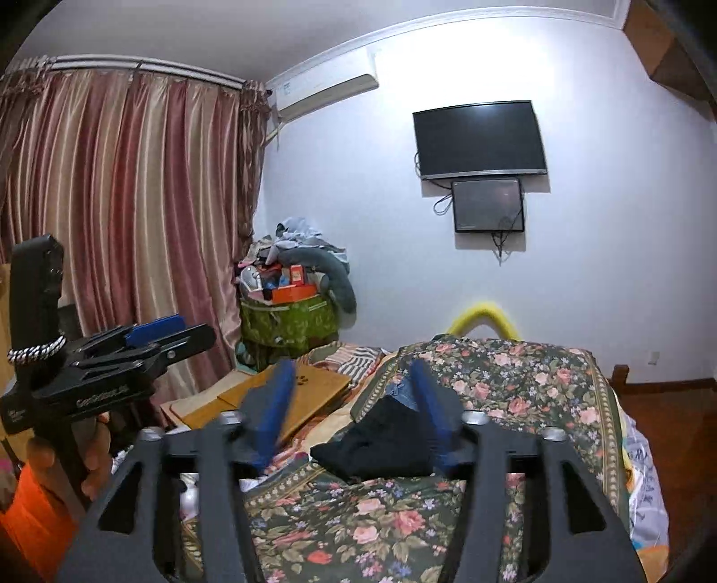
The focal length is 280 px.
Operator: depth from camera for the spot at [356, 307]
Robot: The camera sees the spot at [356, 307] at a depth of 1.91 m.
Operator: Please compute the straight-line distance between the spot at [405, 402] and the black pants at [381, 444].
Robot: The spot at [405, 402] and the black pants at [381, 444] are 0.18 m apart.
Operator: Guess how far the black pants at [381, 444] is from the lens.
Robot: Measured from the camera, the black pants at [381, 444] is 0.53 m away.
